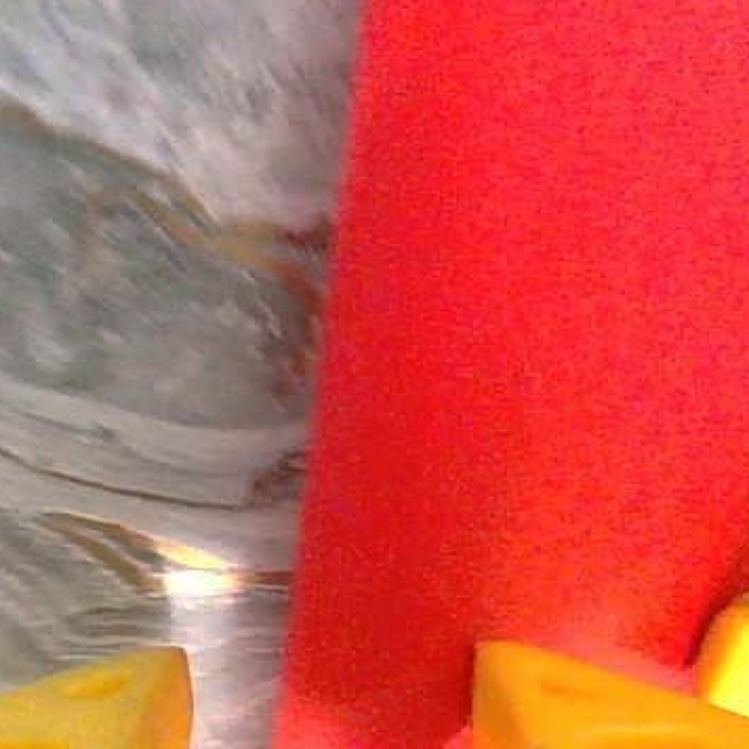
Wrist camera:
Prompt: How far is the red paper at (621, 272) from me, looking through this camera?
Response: It's about 10.1 cm away.

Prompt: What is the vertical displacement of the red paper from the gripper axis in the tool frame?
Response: I'd say 4.0 cm up.

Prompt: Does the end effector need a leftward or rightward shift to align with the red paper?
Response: Confirmed: right.

